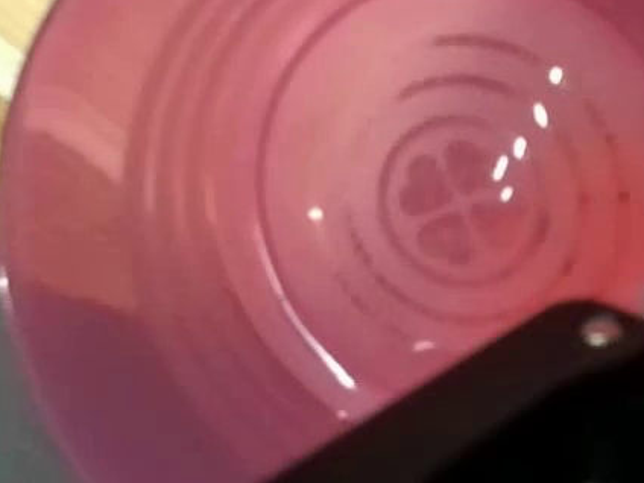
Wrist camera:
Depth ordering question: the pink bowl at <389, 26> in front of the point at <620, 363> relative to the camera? no
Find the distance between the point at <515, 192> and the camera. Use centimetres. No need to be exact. about 19 cm
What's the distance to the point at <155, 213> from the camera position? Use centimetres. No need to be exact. about 20 cm
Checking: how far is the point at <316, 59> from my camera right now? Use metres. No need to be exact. about 0.19 m
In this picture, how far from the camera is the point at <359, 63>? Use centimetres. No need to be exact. about 19 cm
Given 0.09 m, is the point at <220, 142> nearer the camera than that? no
